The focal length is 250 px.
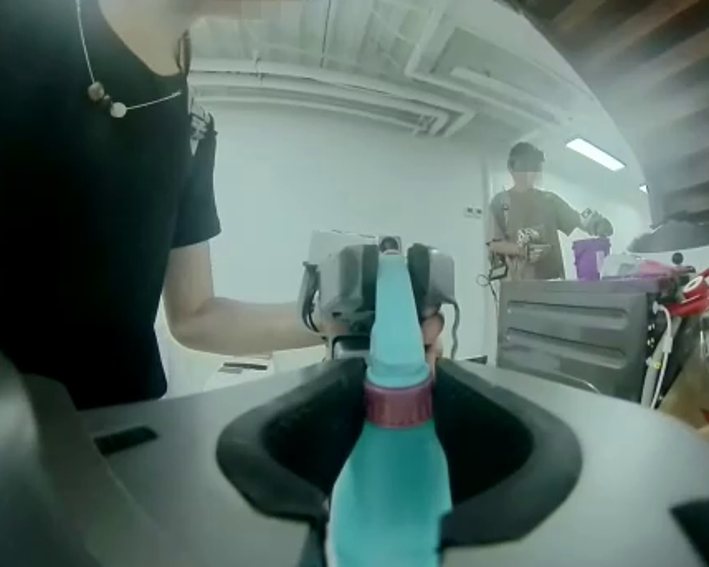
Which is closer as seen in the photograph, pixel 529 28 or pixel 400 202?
pixel 529 28

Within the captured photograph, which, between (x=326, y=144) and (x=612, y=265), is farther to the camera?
(x=326, y=144)

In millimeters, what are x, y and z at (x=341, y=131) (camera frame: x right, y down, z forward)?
(-151, -1276, 1888)

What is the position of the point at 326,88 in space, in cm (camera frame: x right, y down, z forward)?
(-27.1, -145.3, 156.1)

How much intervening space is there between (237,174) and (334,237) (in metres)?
2.046

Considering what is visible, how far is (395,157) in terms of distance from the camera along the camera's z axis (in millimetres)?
1945

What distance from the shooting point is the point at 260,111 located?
1.811m

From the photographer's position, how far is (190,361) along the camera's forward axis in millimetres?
1694

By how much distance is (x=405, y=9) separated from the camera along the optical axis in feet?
3.139

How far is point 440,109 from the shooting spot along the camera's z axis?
164.5cm

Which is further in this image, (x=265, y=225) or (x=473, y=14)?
(x=265, y=225)

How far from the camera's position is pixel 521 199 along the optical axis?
3.403ft

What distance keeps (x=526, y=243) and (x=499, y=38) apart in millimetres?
1296

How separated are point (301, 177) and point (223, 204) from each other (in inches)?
25.76

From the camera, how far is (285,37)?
4.182 ft

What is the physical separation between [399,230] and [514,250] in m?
1.079

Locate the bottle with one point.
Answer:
(387, 480)

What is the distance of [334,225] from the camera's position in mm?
1950
